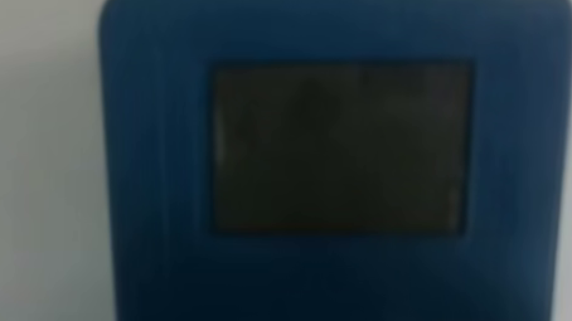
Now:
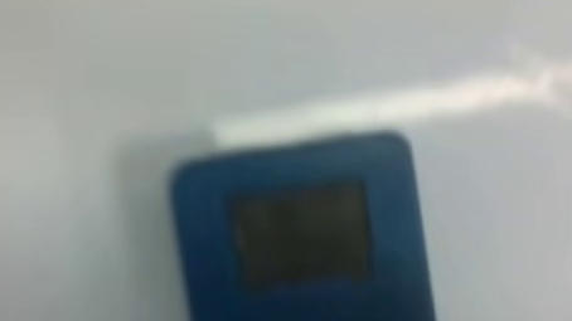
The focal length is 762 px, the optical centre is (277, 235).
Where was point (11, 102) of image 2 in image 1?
out of view
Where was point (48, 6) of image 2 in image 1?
out of view
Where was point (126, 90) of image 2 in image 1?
out of view
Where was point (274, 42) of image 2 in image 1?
out of view
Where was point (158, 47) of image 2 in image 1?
out of view
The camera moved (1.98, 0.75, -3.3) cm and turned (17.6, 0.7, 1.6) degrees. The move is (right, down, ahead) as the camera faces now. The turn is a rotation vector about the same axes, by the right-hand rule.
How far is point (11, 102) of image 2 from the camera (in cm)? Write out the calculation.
In image 1: out of view, so can't triangulate
Depth ≈ 23.1 cm
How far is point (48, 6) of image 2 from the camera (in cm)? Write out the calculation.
In image 1: out of view, so can't triangulate
Depth ≈ 23.3 cm
